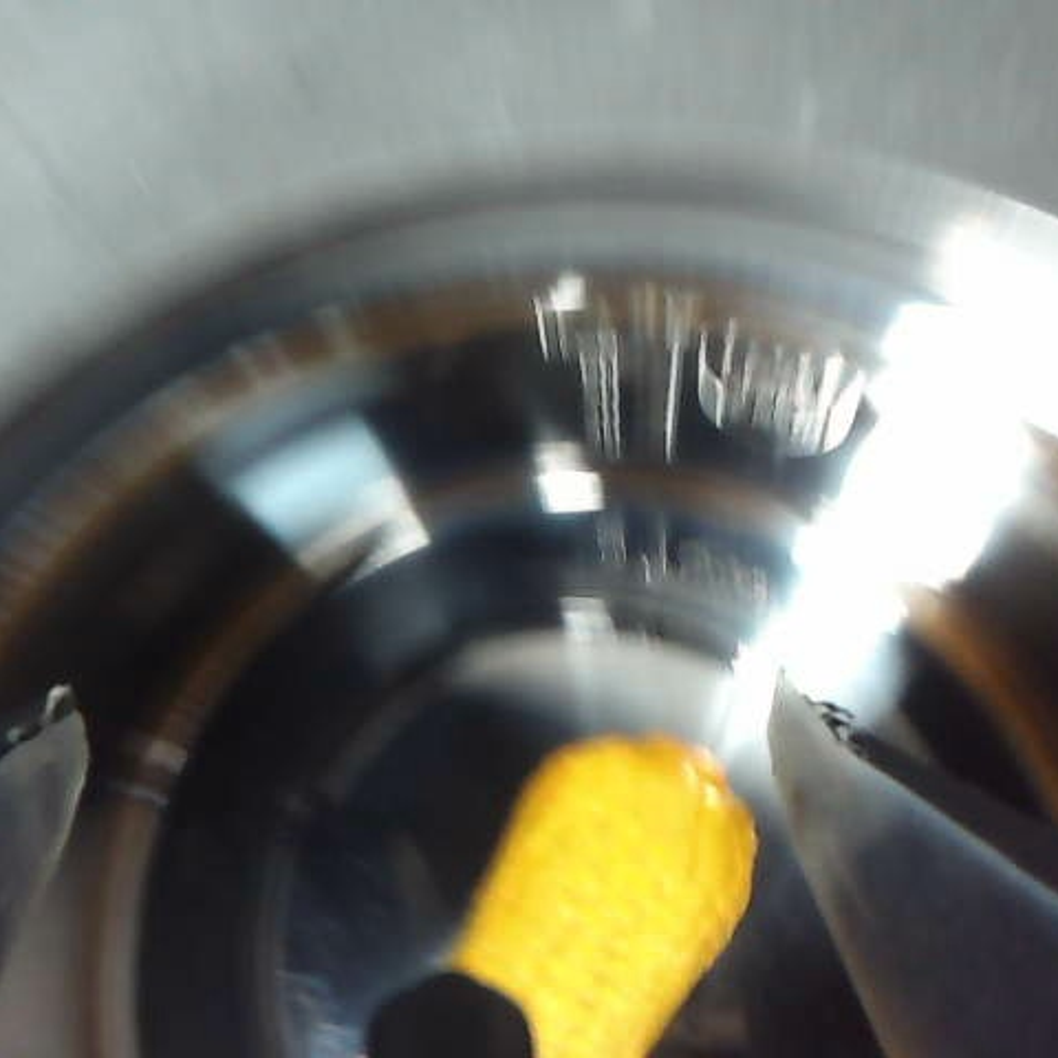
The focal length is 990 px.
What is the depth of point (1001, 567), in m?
0.175
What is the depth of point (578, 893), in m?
0.162
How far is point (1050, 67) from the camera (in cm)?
32.4
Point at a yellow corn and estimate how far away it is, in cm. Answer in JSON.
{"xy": [618, 893], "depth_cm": 16.2}
